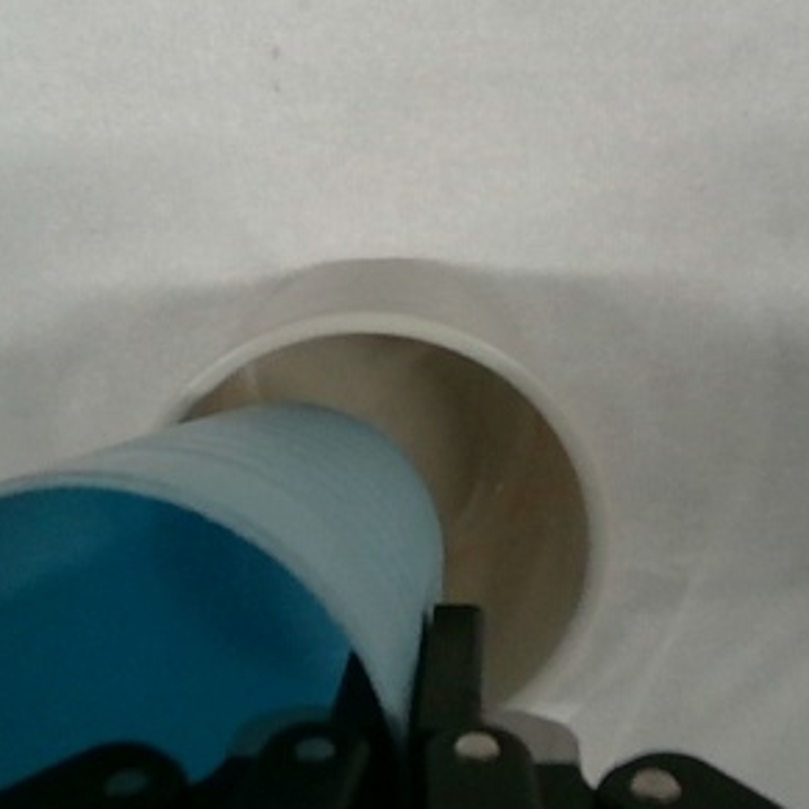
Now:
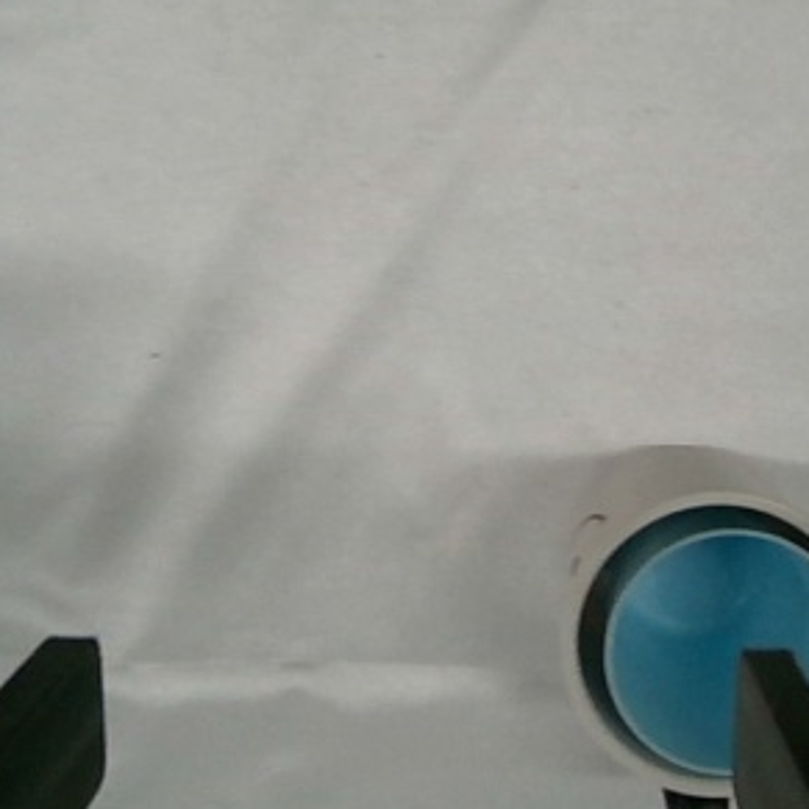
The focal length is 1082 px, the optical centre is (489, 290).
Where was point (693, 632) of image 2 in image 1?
hidden
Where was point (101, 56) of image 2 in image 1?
out of view
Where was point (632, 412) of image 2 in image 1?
[310, 212]
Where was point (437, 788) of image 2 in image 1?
hidden
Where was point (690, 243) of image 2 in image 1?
out of view
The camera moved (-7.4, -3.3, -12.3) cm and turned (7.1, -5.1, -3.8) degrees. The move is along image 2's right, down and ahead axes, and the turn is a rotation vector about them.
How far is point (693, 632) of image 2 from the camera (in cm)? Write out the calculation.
Same point in image 1: hidden, so can't triangulate
Depth ≈ 31.9 cm
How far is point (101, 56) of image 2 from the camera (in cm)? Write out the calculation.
Same point in image 1: out of view, so can't triangulate
Depth ≈ 40.2 cm
